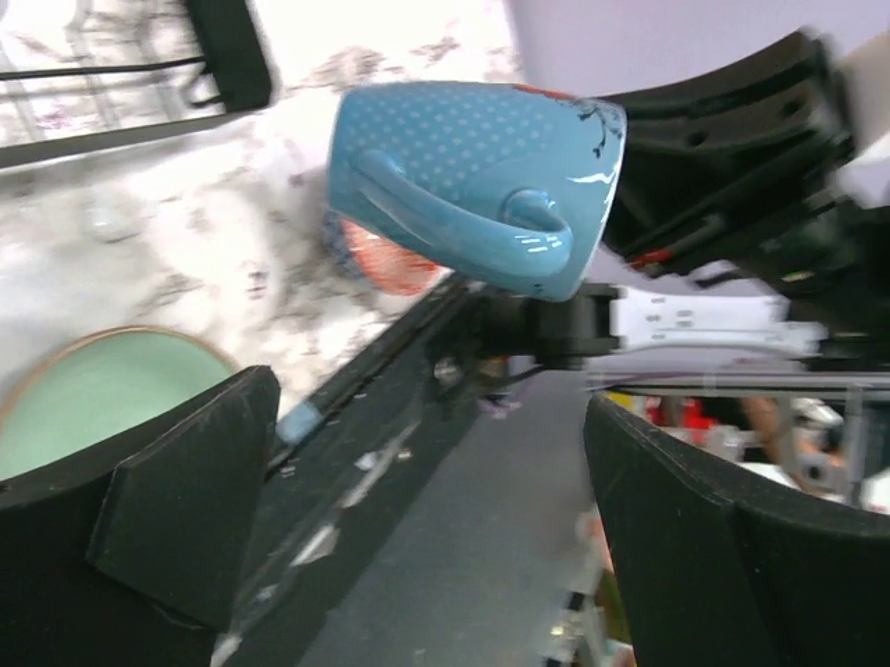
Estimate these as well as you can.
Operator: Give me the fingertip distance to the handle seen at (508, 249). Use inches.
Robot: Around 2.2 inches to the handle seen at (508, 249).
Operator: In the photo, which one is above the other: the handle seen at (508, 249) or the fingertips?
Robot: The handle seen at (508, 249) appears above the fingertips in the photo.
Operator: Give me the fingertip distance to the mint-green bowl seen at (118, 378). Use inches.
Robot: Around 7.5 inches to the mint-green bowl seen at (118, 378).
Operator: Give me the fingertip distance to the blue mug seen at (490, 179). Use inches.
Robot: Around 3.3 inches to the blue mug seen at (490, 179).
